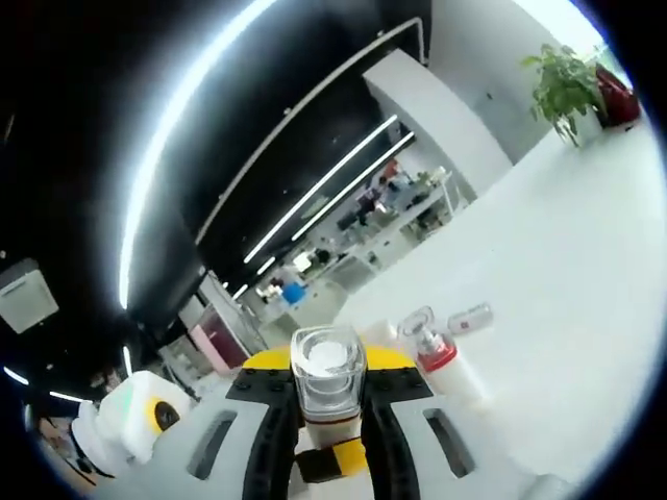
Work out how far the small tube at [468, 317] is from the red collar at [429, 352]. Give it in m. About 0.2 m apart.
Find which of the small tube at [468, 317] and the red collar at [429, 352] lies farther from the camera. Probably the small tube.
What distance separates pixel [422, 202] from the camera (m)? Depth: 2.7 m.
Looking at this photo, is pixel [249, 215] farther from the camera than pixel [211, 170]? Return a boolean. True
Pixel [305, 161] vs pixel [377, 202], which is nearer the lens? It looks like pixel [305, 161] is nearer.
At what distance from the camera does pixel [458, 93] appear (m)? Around 2.4 m.
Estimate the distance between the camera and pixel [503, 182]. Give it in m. Around 0.8 m.
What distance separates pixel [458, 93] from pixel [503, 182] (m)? About 3.0 m apart.
